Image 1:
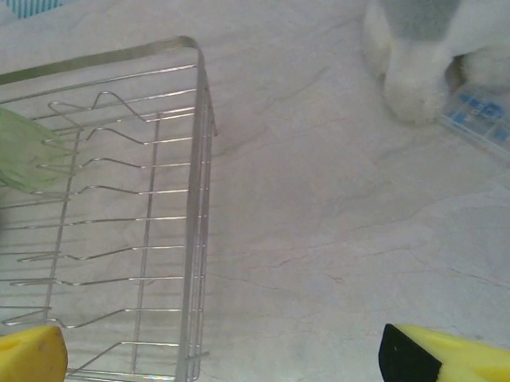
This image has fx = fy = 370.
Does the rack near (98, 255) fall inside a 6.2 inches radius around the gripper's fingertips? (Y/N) N
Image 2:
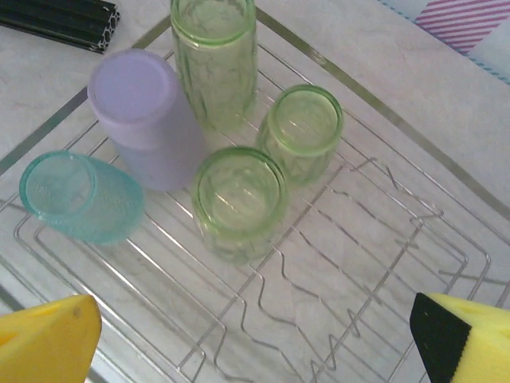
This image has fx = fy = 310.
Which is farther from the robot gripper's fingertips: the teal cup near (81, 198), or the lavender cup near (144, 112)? the teal cup
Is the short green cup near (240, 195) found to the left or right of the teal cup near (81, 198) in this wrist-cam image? right
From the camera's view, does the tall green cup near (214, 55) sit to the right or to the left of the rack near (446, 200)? left
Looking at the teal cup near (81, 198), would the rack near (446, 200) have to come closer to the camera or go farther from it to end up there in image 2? closer
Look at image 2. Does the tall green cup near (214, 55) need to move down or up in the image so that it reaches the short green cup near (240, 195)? down
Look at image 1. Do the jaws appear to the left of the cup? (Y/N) N
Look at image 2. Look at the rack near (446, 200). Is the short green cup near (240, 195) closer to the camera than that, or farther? closer
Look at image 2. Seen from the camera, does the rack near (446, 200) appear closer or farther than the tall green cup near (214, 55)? farther
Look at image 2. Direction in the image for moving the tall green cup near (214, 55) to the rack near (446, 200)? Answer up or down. down
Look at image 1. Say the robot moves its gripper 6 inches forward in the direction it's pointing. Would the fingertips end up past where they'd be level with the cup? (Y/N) N
